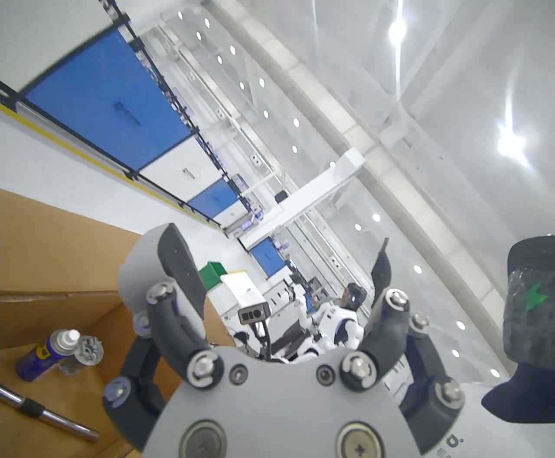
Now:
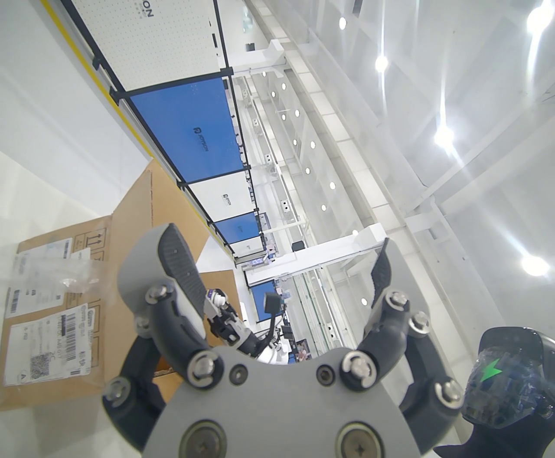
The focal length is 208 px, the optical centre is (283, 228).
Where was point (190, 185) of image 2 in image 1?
[142, 172]
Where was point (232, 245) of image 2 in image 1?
[216, 218]
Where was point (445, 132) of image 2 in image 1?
[399, 26]
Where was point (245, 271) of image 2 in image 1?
[238, 237]
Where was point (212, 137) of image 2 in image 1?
[141, 108]
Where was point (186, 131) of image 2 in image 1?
[107, 112]
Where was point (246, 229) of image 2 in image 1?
[222, 198]
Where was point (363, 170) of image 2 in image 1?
[323, 95]
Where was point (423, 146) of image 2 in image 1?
[379, 48]
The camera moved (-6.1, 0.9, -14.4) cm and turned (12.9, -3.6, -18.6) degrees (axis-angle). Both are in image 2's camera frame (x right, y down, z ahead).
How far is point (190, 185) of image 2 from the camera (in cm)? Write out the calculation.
Same point in image 1: (142, 172)
Lens distortion: small
Corrected for the turn = (142, 172) rotated by (-12.9, 3.6, 18.6) degrees = (182, 185)
Parallax in x = 182 − 190 = -8 px, too small to triangulate
Estimated depth ≈ 321.5 cm
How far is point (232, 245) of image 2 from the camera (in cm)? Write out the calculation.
Same point in image 1: (216, 218)
Lens distortion: small
Corrected for the turn = (216, 218) rotated by (-12.9, 3.6, 18.6) degrees = (229, 245)
Parallax in x = 229 − 232 = -3 px, too small to triangulate
Estimated depth ≈ 539.3 cm
